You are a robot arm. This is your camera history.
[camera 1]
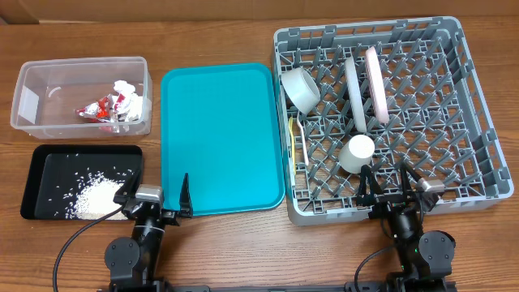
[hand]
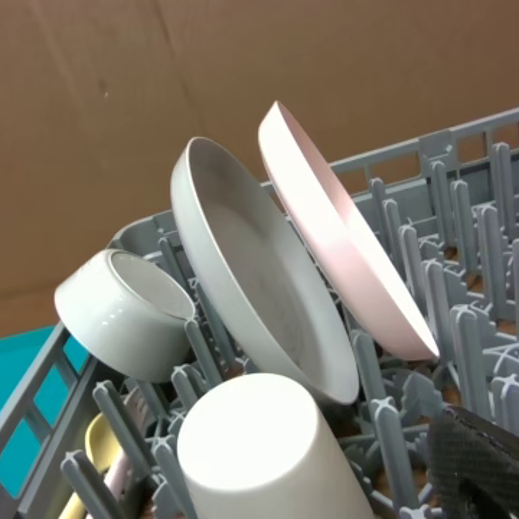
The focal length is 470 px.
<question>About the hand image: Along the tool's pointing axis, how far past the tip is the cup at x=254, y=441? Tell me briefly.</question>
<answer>The cup at x=254, y=441: 5.2cm.</answer>
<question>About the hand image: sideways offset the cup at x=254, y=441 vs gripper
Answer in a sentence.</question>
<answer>It comes to 1.6cm to the right.</answer>
